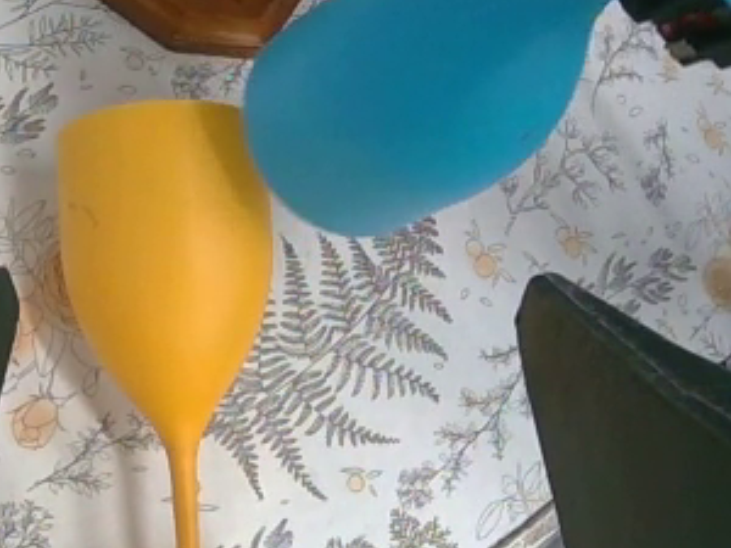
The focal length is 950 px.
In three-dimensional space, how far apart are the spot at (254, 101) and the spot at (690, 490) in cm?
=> ~23.2 centimetres
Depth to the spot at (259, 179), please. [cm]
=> ~34.2 centimetres
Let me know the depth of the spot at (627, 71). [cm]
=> ~54.9 centimetres
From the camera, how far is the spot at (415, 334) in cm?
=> ~44.0 centimetres
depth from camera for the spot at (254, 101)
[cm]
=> ~30.2 centimetres
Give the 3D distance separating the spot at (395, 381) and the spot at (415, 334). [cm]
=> ~2.4 centimetres
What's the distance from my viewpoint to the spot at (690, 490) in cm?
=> ~9.4 centimetres
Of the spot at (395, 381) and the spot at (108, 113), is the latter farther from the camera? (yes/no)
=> no
